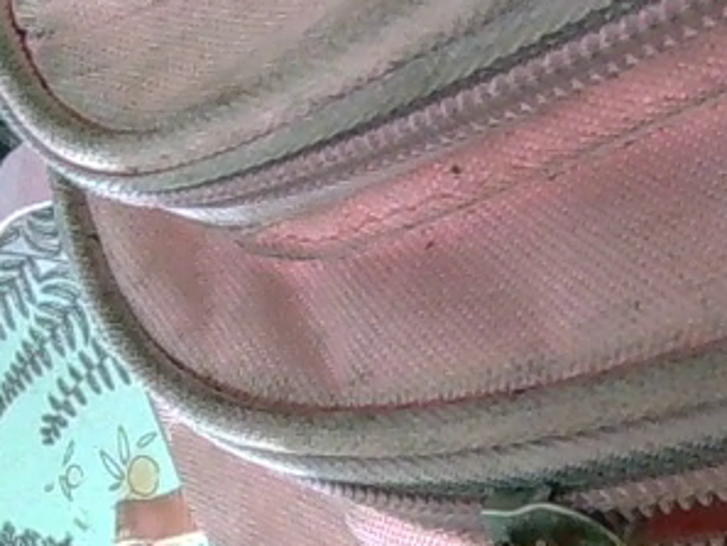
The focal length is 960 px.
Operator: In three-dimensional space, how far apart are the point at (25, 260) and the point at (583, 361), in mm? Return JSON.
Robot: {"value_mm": 231}
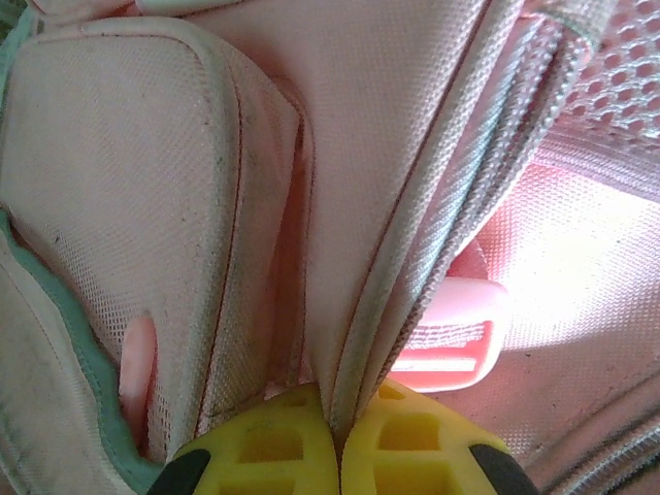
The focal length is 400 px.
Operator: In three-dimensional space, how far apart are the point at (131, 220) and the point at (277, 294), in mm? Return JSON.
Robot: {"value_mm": 43}
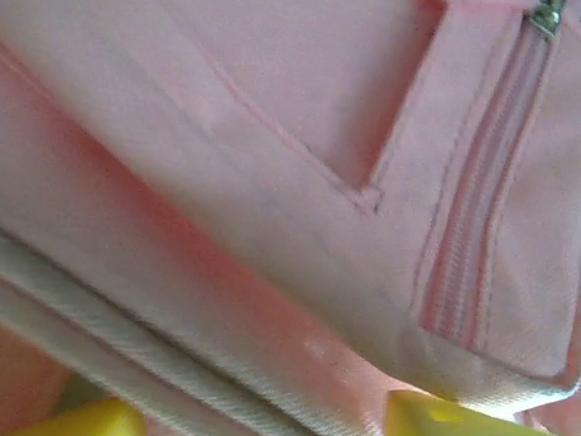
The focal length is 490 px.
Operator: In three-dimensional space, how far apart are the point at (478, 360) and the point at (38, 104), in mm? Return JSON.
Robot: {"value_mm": 97}
